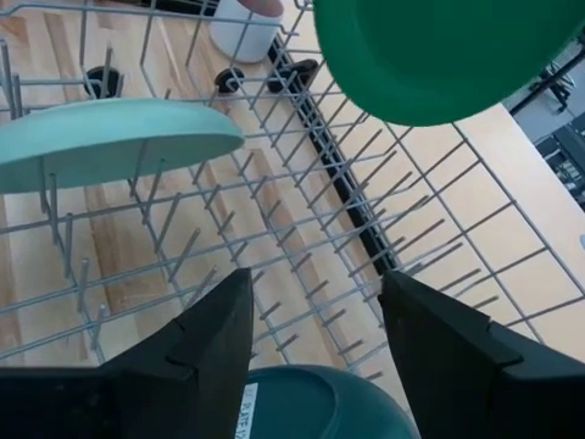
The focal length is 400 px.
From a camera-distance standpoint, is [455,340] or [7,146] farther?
[7,146]

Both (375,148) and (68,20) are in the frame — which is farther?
(375,148)

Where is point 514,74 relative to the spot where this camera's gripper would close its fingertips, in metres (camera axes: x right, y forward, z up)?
(0.144, 0.164, 0.118)

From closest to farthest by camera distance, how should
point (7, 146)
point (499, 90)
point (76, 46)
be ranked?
point (7, 146) < point (499, 90) < point (76, 46)

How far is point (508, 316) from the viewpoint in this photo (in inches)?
24.18

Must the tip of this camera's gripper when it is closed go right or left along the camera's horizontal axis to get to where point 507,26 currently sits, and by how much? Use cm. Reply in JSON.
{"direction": "right", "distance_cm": 14.1}

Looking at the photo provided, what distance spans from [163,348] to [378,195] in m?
0.58

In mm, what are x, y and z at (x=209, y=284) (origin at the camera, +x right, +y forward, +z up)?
(-88, 413, -68)

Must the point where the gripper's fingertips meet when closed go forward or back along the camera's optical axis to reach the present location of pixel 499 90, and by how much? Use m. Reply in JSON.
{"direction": "forward", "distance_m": 0.172}

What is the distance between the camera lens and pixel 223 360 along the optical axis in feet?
0.24

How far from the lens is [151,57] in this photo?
555 mm

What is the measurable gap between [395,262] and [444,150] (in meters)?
0.37

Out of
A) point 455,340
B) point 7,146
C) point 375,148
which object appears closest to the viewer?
point 455,340

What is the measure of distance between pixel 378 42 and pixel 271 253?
9.91 inches

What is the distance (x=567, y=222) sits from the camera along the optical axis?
0.92m

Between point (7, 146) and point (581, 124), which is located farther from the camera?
point (581, 124)

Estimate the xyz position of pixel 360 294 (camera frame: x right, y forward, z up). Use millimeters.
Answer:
(85, 500, -94)

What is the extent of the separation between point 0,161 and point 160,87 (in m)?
0.37

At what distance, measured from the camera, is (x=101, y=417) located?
0.04m

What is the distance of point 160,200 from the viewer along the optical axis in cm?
42.5

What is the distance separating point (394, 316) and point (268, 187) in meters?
0.43

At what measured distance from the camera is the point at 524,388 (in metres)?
0.05

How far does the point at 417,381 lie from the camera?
0.279ft

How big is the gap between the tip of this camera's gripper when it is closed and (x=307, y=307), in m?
0.35

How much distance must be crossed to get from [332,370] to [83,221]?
11.17 inches

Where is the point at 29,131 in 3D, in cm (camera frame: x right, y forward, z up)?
(-13.2, 19.4, 4.4)

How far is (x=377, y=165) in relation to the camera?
658mm
